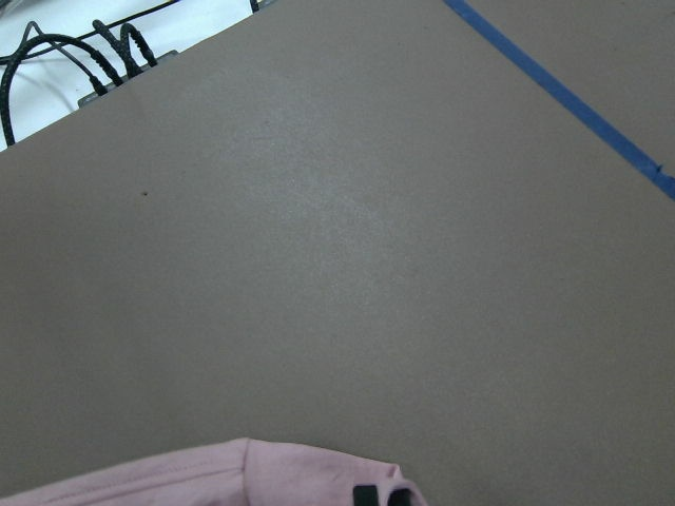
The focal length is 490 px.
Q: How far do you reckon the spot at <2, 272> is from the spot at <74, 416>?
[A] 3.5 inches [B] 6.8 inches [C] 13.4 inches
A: A
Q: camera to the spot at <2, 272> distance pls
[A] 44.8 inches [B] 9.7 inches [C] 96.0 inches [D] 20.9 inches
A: B
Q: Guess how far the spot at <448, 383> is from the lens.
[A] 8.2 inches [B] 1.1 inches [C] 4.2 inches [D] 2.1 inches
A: A
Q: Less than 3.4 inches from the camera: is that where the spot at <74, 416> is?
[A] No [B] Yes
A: A
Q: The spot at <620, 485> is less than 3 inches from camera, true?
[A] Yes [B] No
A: B
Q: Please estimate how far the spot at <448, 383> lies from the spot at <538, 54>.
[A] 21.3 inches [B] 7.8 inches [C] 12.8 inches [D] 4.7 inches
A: B
